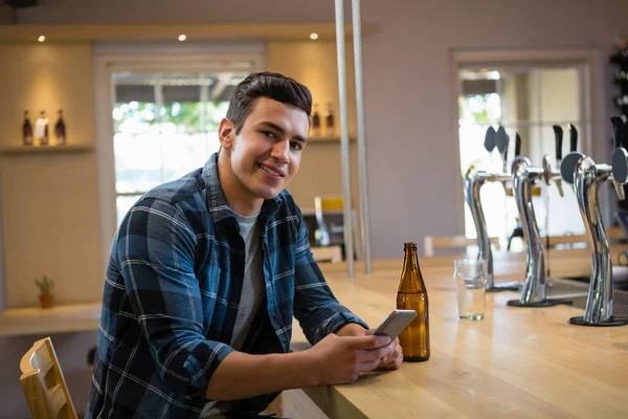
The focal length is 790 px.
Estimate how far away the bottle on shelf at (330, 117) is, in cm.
532.8
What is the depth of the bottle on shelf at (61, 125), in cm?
503.1
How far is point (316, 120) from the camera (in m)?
5.355
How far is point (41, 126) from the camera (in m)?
5.000
